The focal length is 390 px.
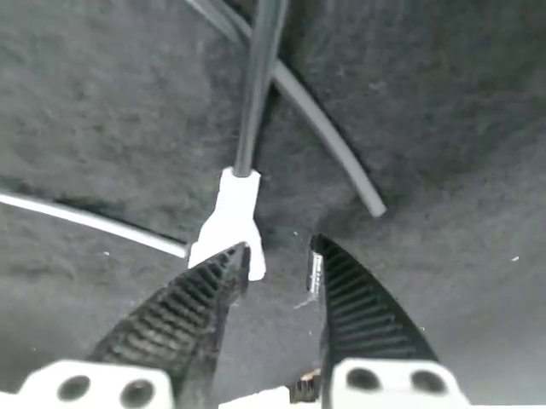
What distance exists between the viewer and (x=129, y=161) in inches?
3.81

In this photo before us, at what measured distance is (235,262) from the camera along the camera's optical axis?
11.4 cm

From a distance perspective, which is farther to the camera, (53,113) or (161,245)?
(161,245)

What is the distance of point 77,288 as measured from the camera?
0.468 feet

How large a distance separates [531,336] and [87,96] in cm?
20.9

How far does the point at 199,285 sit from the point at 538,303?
13.7 centimetres

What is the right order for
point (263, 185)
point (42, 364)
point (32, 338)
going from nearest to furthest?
point (263, 185)
point (32, 338)
point (42, 364)

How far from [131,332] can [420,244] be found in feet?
0.29

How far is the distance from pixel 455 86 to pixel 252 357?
0.16 m

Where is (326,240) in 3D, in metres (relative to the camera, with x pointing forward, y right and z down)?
(0.121, 0.018, 0.013)

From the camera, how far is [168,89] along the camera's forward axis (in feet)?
0.27

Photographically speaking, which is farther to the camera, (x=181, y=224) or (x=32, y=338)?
(x=32, y=338)

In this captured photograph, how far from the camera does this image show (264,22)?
7.2 cm

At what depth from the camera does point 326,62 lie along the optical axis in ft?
0.26

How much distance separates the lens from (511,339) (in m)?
0.18

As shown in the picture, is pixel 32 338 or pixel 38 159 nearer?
pixel 38 159

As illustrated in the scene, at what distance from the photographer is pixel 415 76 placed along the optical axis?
0.263ft

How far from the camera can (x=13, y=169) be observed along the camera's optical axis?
3.90 inches

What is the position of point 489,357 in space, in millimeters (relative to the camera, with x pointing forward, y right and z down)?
(202, 115, 82)

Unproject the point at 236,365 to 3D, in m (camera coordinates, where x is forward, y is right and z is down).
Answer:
(0.208, -0.017, 0.089)

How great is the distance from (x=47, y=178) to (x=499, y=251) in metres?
0.14

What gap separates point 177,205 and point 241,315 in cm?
7.2

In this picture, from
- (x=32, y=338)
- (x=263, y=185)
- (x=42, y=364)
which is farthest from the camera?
(x=42, y=364)
